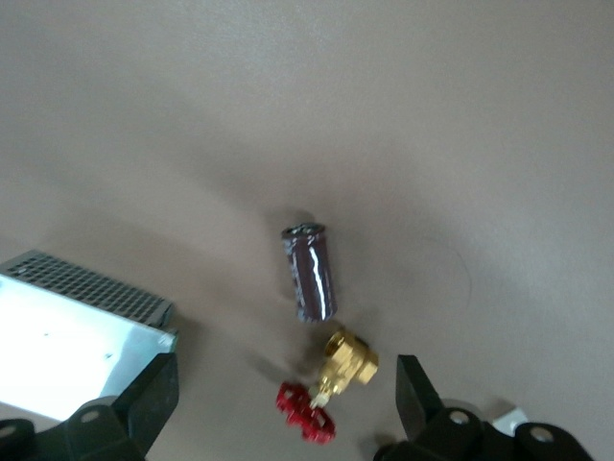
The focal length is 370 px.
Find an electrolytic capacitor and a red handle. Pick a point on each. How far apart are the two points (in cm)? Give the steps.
Electrolytic capacitor: pixel (303, 239), depth ≈ 23.5 cm
Red handle: pixel (317, 424), depth ≈ 25.9 cm
Gap in the image plane ≈ 13.0 cm
Depth gap = 25.9 - 23.5 = 2.4 cm
Distance = sqrt(gap in the image plane^2 + depth gap^2) = sqrt(13.0^2 + 2.4^2) = 13.2 cm
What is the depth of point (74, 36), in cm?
22.4
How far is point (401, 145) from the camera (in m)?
0.24
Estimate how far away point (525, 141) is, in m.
0.24
